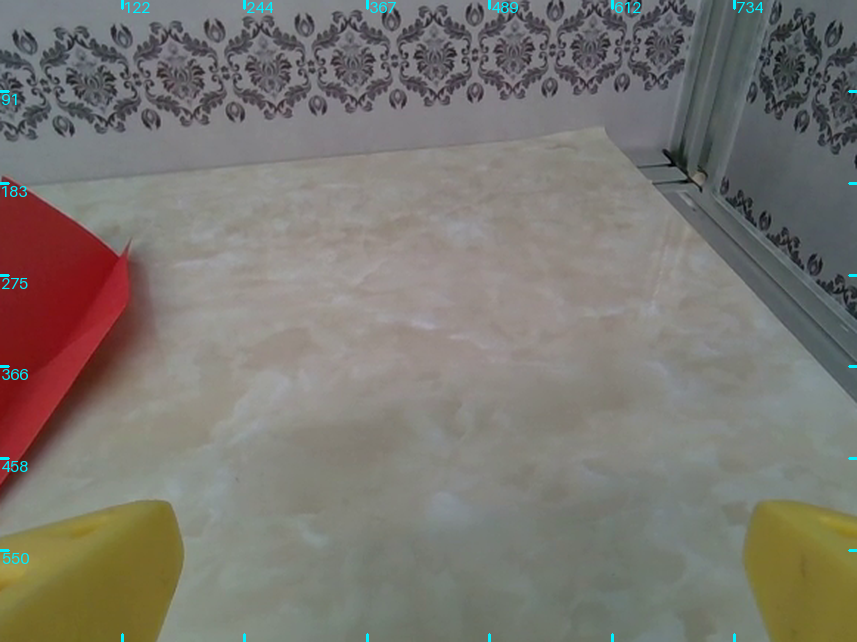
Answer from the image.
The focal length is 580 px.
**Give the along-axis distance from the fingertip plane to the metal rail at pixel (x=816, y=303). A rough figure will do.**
about 228 millimetres

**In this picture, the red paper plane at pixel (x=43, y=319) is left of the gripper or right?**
left

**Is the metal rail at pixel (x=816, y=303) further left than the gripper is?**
no

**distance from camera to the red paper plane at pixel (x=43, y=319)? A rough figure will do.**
about 272 millimetres

